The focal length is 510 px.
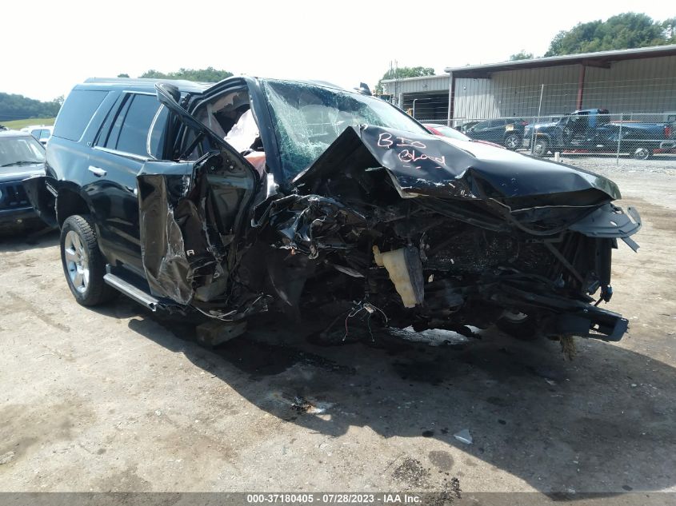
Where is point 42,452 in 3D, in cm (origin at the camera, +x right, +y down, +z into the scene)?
(-174, 118, 302)

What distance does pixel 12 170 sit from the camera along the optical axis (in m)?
8.29

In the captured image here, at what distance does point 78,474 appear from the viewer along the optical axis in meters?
2.83

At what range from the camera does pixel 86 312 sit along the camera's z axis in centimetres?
517

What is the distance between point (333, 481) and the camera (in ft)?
9.01

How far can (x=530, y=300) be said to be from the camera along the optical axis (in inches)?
134

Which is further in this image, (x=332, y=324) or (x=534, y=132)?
(x=534, y=132)

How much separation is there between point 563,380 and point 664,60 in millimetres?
25718

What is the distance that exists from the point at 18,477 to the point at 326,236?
85.1 inches

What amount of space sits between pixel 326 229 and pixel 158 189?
1237mm

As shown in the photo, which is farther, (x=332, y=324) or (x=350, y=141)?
(x=332, y=324)

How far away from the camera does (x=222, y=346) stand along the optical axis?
14.3ft

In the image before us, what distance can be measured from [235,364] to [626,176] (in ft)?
48.2

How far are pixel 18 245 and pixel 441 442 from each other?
25.1 ft

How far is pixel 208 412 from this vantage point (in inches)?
135

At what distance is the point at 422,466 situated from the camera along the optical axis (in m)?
2.87

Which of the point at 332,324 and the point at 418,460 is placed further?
the point at 332,324

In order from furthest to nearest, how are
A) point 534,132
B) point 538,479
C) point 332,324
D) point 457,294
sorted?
point 534,132 > point 332,324 > point 457,294 > point 538,479

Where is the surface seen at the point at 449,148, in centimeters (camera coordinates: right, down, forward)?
(64, -60, 294)

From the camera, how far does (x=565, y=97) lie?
26328 millimetres

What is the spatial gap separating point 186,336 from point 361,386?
5.84 feet

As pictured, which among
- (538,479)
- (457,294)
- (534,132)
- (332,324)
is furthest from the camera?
(534,132)

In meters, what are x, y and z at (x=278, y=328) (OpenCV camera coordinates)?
(-0.55, 0.70, 4.75)
